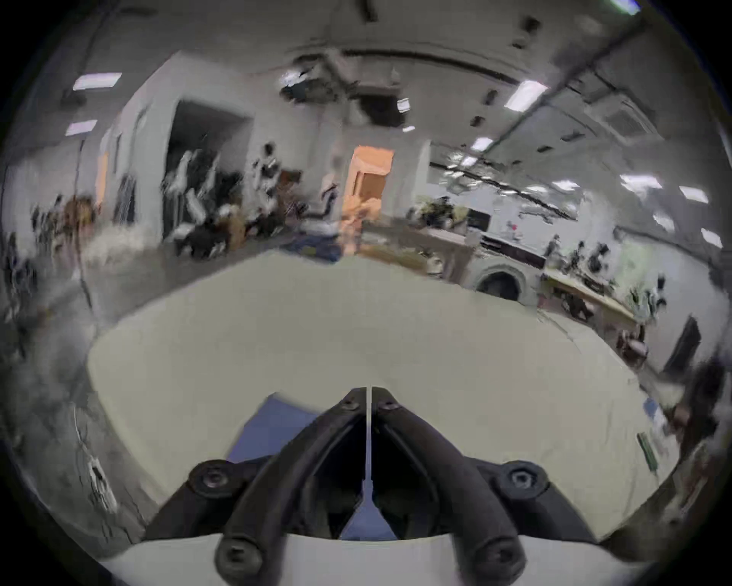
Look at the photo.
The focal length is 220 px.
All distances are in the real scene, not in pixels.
distant one of pixel (218, 370), pixel (206, 198):
pixel (206, 198)
pixel (218, 370) to pixel (206, 198) dist:
2.7 meters
pixel (280, 237) camera distance:
3.4 meters
